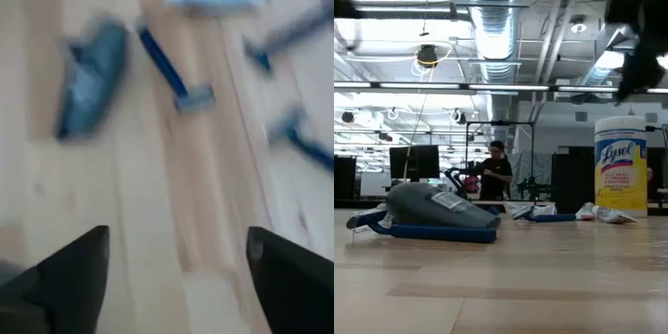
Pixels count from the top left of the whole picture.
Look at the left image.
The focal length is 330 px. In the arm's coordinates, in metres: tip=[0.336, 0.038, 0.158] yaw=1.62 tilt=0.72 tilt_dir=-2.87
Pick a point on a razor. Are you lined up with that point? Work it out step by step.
Razor: at (172, 71)
Spot straight below the gripper: (200, 274)
Error right in the image ≈ -0.018 m
Error up in the image ≈ 0.190 m
Image right, in the arm's axes = (cos(yaw), sin(yaw)) = (cos(1.62), sin(1.62)) = (-0.049, 0.999)
Image up, in the arm's axes = (-sin(yaw), cos(yaw)) = (-0.999, -0.049)
Move = error right × image right + error up × image up = -0.018 × (-0.049, 0.999) + 0.190 × (-0.999, -0.049) = (-0.189, -0.027) m
New position = tip + move = (0.336, 0.038) + (-0.189, -0.027) = (0.147, 0.011) m
Length of the move = √((-0.189)² + (-0.027)²) = 0.191 m
Lined up (within 0.02 m)? 0.191 ≥ 0.02, so no
